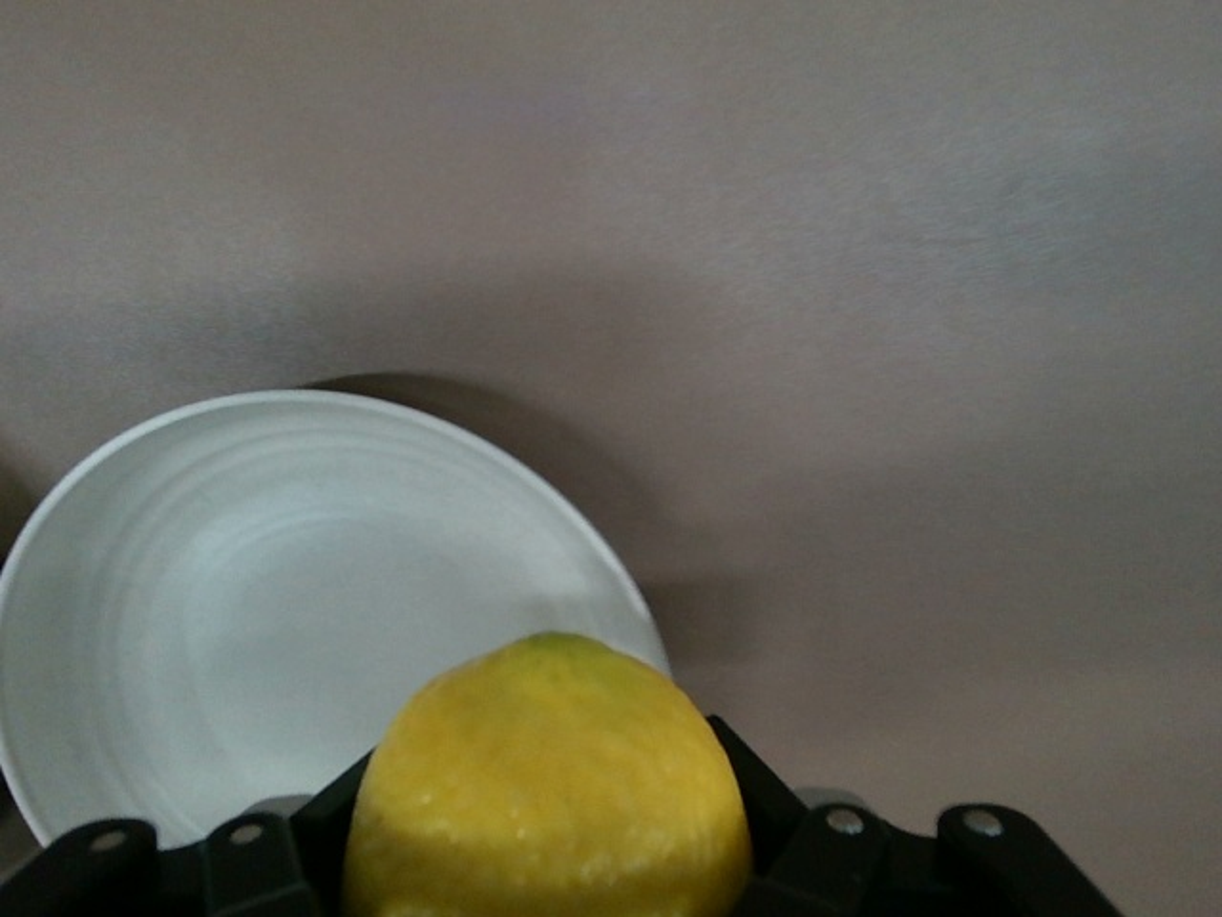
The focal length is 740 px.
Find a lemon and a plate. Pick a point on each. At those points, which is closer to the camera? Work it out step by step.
Lemon: pixel (548, 778), depth ≈ 9.7 cm
Plate: pixel (249, 577), depth ≈ 21.0 cm
Compare the depths: 9.7 < 21.0
Closer to the camera: lemon
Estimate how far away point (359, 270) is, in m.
0.197
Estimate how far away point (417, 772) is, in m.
0.101
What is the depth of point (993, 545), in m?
0.205
